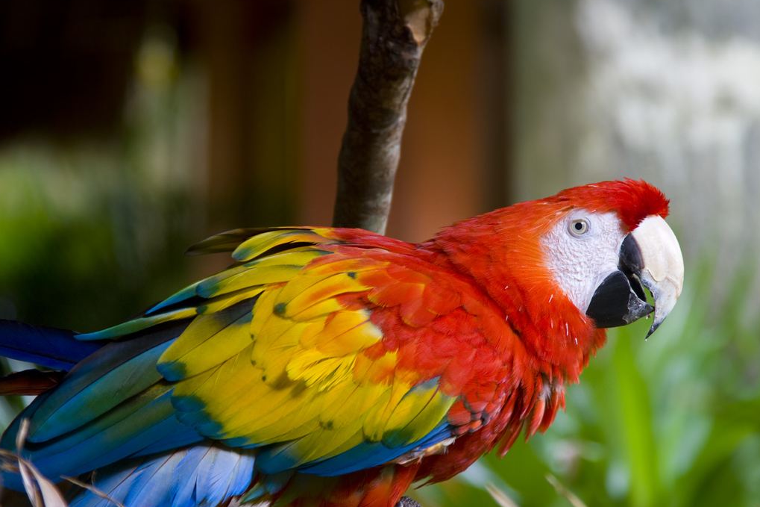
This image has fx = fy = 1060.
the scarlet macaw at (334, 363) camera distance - 67.4 cm.
